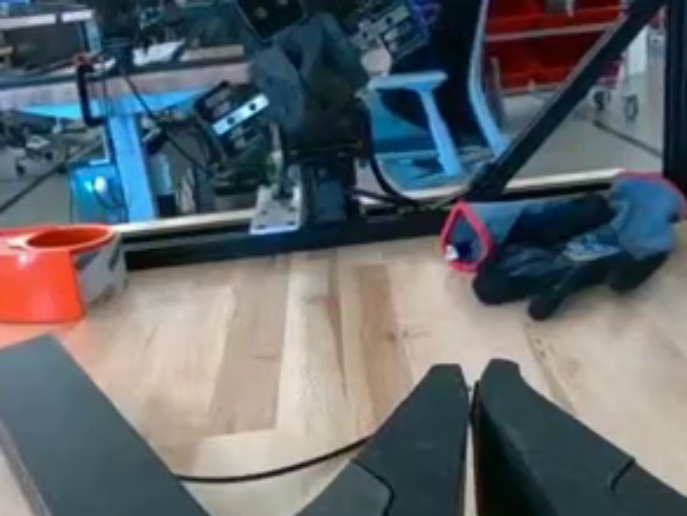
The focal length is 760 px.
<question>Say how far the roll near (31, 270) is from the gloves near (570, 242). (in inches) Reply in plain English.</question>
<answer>From the roll near (31, 270) to the gloves near (570, 242) it is 18 in.</answer>
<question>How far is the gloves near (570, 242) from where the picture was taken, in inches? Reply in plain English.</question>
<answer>In this image, the depth of the gloves near (570, 242) is roughly 25 in.</answer>
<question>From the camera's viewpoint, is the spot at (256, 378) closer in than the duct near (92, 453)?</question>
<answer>No</answer>
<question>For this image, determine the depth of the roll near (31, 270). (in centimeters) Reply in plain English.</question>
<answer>The distance from the camera to the roll near (31, 270) is 67 cm.</answer>
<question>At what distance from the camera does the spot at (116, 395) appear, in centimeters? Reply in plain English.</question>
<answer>The distance between the lens and the spot at (116, 395) is 53 cm.</answer>
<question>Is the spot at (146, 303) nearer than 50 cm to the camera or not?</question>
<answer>No</answer>
